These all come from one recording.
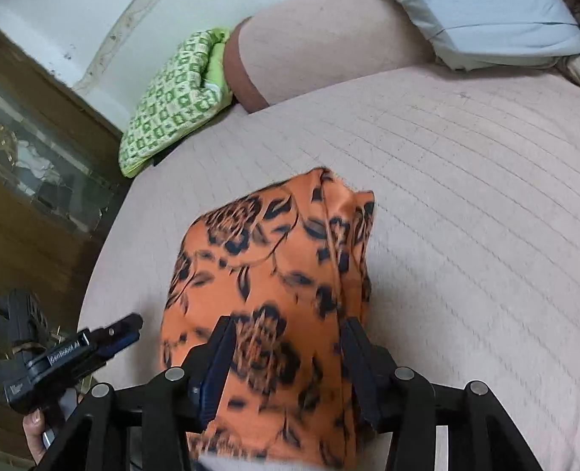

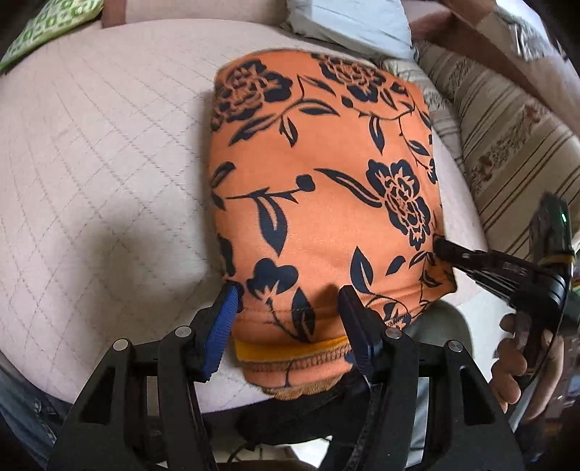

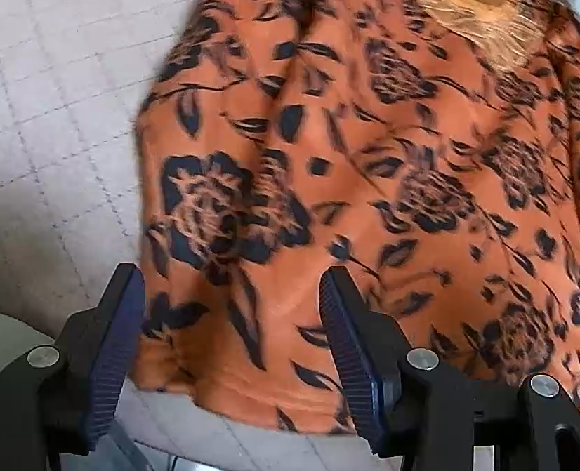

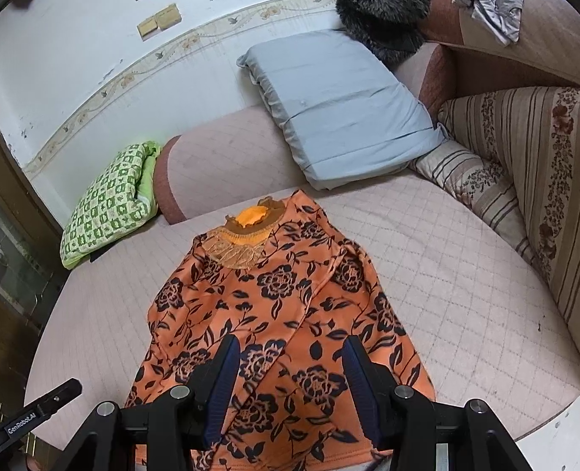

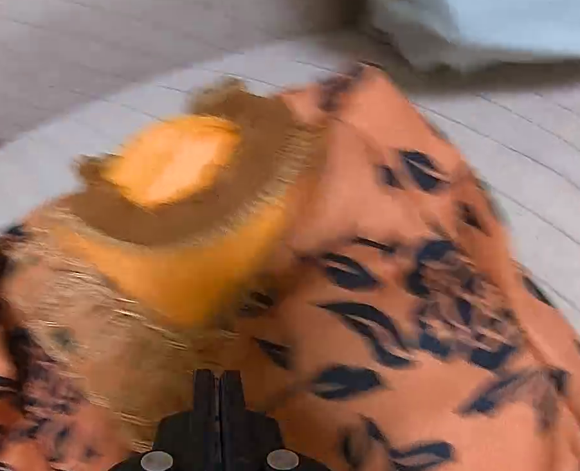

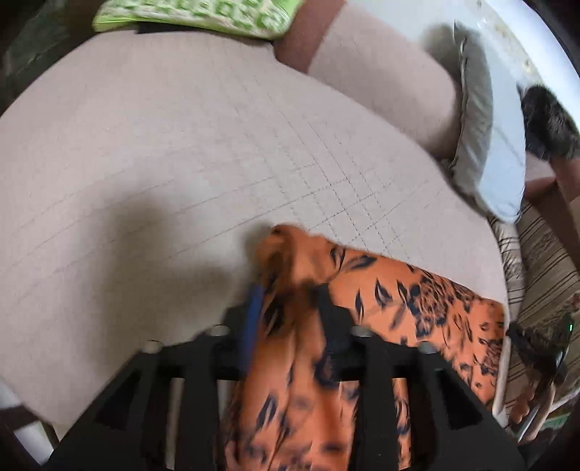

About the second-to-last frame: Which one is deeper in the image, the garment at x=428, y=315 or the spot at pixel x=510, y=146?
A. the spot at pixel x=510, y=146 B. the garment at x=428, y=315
A. the spot at pixel x=510, y=146
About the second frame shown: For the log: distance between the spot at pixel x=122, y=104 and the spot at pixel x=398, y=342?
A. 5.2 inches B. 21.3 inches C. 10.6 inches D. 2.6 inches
C. 10.6 inches
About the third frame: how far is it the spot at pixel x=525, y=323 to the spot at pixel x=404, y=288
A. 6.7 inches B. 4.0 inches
B. 4.0 inches
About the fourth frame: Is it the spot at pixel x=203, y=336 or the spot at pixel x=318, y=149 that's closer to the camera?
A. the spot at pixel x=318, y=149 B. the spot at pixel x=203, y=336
B. the spot at pixel x=203, y=336
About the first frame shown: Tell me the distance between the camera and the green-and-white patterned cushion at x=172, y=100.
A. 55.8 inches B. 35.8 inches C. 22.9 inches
C. 22.9 inches
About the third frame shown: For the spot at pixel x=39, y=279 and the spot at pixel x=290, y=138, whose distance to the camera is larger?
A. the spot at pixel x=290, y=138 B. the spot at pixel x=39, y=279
A. the spot at pixel x=290, y=138
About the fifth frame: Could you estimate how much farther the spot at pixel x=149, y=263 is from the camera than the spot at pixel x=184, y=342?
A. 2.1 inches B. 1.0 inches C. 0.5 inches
B. 1.0 inches
